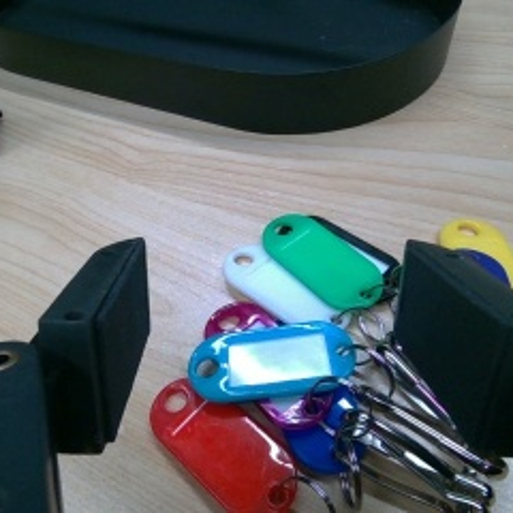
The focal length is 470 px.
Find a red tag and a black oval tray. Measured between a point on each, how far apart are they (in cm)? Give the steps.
Red tag: pixel (229, 454), depth ≈ 12.2 cm
Black oval tray: pixel (122, 56), depth ≈ 21.4 cm
Difference in the image plane ≈ 15.3 cm
Depth difference = 21.4 - 12.2 = 9.2 cm
Distance = √(difference in the image plane² + depth difference²) = √(15.3² + 9.2²) = 17.9 cm
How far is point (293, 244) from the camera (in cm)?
16.0
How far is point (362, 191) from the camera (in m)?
0.181
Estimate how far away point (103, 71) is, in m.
0.230
